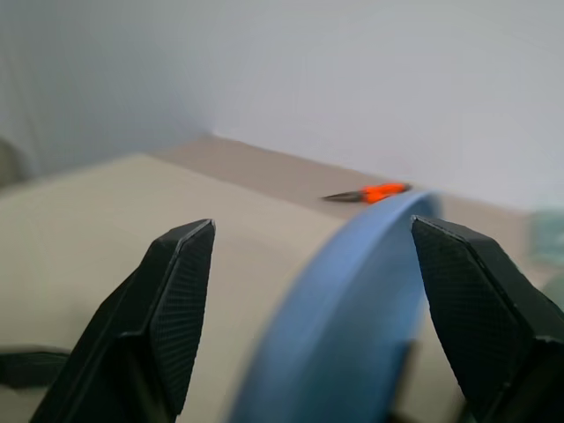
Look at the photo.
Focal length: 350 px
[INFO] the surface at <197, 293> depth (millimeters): 83
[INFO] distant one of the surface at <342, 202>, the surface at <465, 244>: surface at <342, 202>
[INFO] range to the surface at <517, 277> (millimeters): 65
